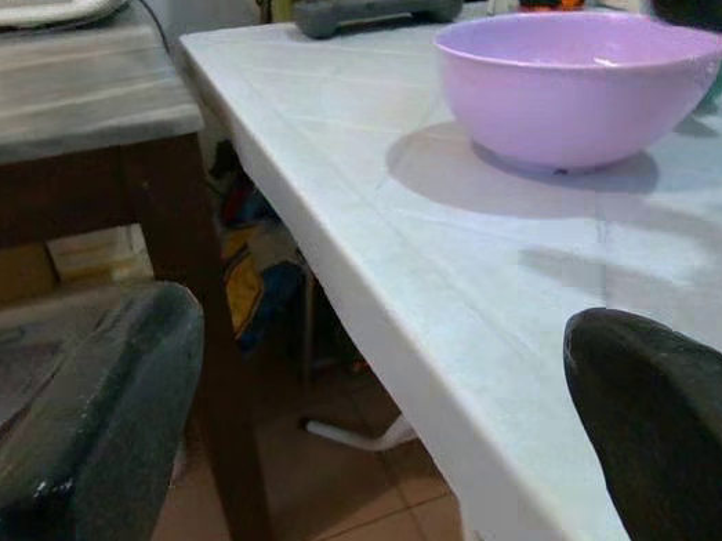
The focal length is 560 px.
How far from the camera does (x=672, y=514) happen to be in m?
0.07

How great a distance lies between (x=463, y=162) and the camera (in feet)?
1.08

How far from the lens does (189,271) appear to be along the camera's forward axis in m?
0.51

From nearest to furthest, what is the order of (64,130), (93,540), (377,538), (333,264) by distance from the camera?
1. (93,540)
2. (333,264)
3. (64,130)
4. (377,538)

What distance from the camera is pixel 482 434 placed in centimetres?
16.2

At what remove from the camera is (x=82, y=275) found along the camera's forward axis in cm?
96.6

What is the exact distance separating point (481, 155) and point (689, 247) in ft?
0.43

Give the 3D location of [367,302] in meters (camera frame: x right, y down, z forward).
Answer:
(0.003, 0.013, 0.226)

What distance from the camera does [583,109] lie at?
25.0 cm

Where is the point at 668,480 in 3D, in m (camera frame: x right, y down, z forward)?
(0.040, 0.027, 0.072)

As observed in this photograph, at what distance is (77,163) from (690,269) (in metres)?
0.39

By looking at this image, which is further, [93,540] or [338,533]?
[338,533]

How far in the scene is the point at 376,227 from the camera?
0.27 m

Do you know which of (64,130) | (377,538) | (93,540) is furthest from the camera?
(377,538)

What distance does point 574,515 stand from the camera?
0.446 feet

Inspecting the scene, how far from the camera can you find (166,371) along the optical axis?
0.08m

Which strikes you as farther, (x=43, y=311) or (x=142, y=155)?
(x=43, y=311)

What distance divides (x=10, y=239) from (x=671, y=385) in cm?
47.2

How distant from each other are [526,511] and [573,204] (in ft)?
0.58

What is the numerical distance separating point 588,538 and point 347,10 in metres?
0.61

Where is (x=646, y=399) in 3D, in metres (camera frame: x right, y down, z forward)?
(0.039, 0.018, 0.076)

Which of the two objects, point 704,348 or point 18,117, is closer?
point 704,348

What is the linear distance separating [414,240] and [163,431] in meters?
0.18
